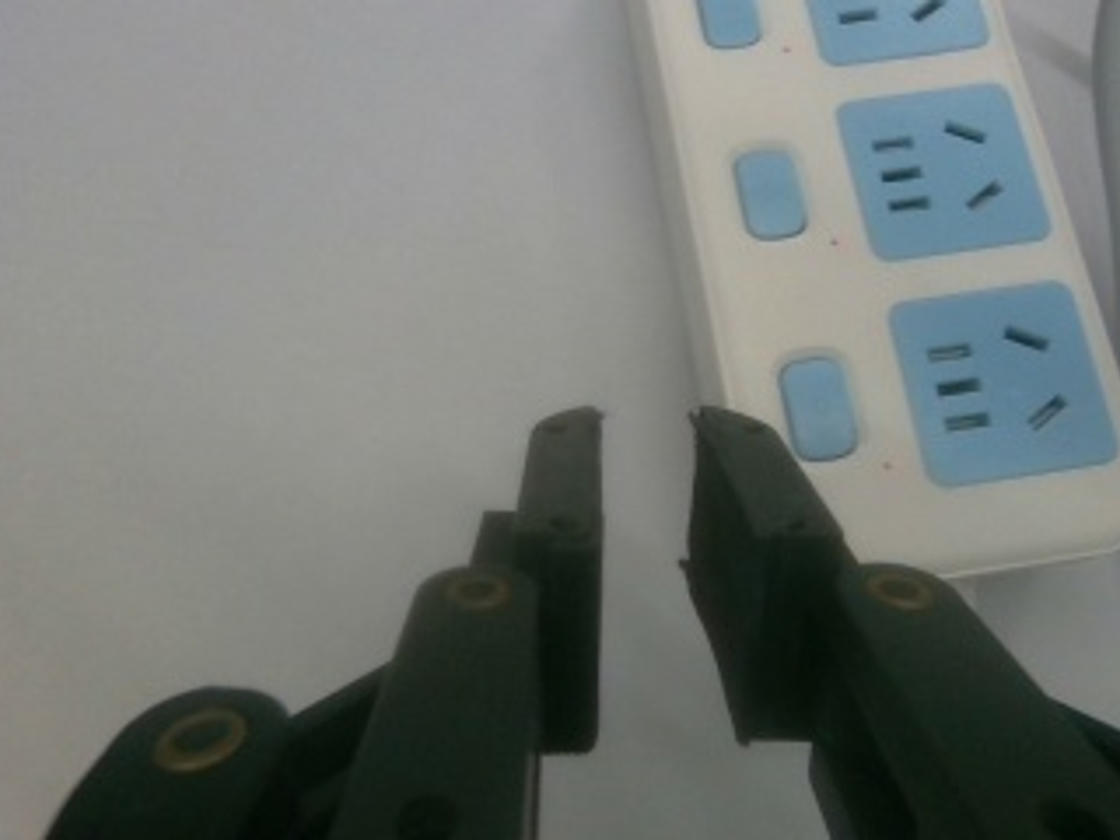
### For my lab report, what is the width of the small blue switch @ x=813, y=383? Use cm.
about 1.1 cm

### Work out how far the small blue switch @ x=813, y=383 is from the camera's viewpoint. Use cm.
about 13.2 cm

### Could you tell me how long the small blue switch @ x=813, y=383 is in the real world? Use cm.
about 1.8 cm

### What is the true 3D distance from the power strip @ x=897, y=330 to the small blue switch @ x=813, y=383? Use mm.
about 19 mm

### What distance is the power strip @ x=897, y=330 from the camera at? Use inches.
about 5.3 in

